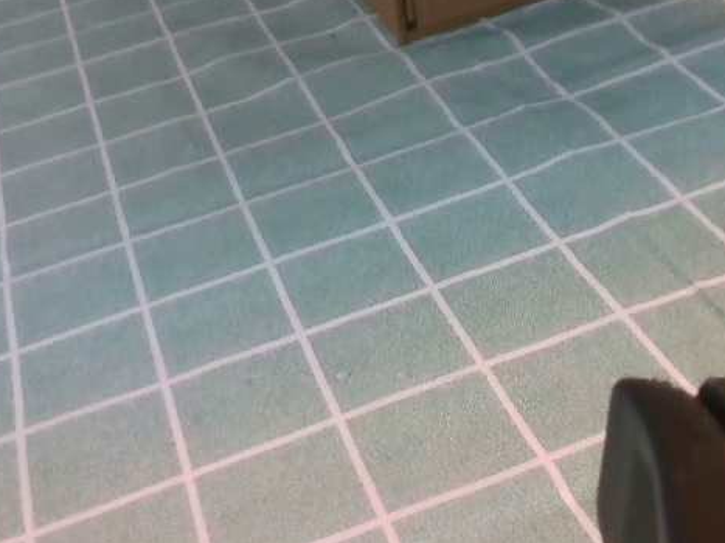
Q1. Could you estimate how far the point at x=169, y=368 is from the camera (centimetres)? Answer in JSON.
A1. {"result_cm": 31.5}

Q2. Give me the depth of the point at x=373, y=438. In centimetres, please. Answer in JSON.
A2. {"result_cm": 28.0}

Q3. In three-dimensional space, how far apart are the point at x=373, y=438 and the point at x=357, y=129 (centimetres)? Answer in JSON.
A3. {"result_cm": 16.3}

